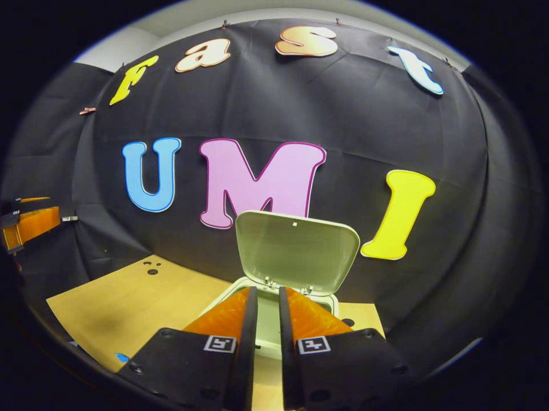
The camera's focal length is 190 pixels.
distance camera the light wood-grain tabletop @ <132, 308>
15 inches
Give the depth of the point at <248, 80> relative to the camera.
16 inches
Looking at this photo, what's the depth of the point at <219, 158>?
19 inches
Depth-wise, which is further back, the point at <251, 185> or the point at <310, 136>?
the point at <251, 185>
